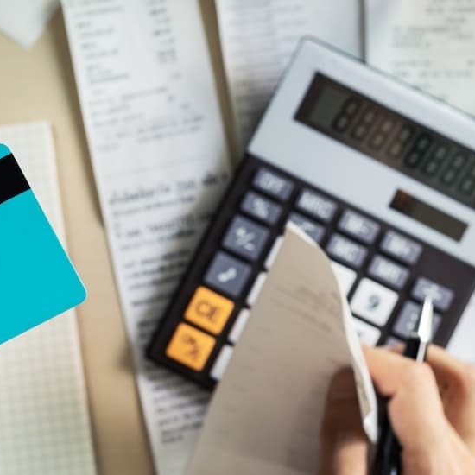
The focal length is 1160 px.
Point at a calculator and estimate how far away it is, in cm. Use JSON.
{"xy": [353, 205], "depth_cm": 44.9}
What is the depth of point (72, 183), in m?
0.462
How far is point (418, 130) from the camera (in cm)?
44.7
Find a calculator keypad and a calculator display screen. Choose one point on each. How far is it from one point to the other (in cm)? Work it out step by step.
Calculator keypad: pixel (339, 233), depth ~ 44.9 cm
Calculator display screen: pixel (401, 144), depth ~ 44.7 cm
Offset across the image ~ 4.2 cm
Depth offset = 44.9 - 44.7 = 0.2 cm
Total distance = sqrt(offset across the image**2 + depth offset**2) = sqrt(4.2**2 + 0.2**2) = 4.2 cm
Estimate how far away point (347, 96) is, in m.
0.448
